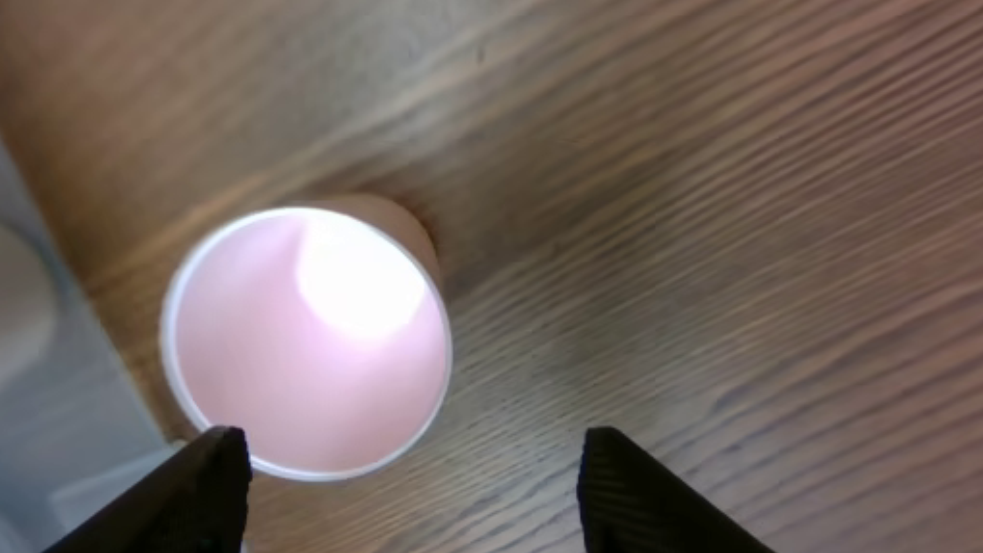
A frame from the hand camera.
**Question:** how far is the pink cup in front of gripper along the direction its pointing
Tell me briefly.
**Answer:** Still 0.125 m.

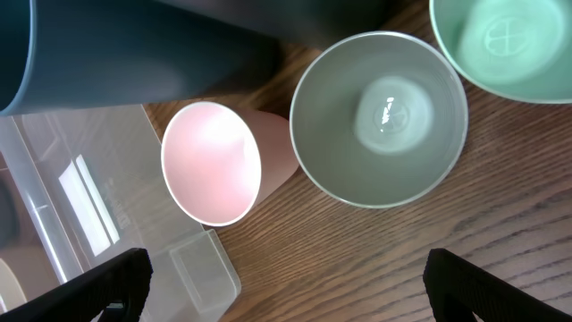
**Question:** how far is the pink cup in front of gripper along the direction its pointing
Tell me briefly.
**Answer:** Still 0.130 m.

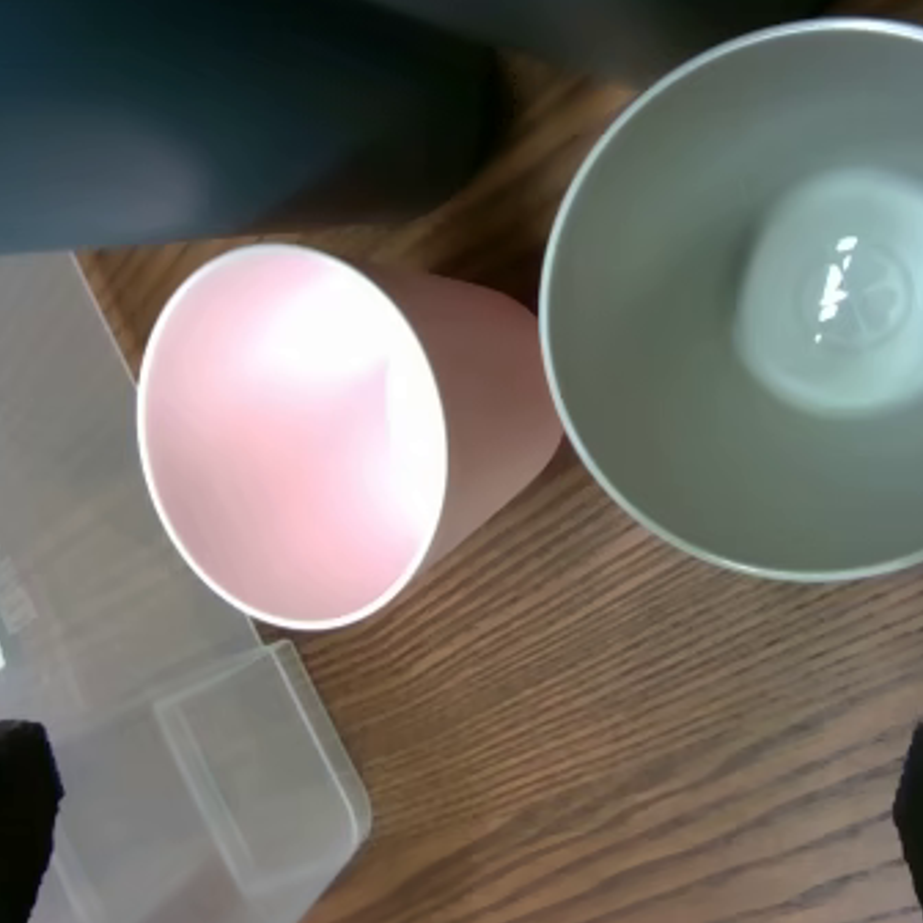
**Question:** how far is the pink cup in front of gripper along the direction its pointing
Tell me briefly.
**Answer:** Still 0.135 m.

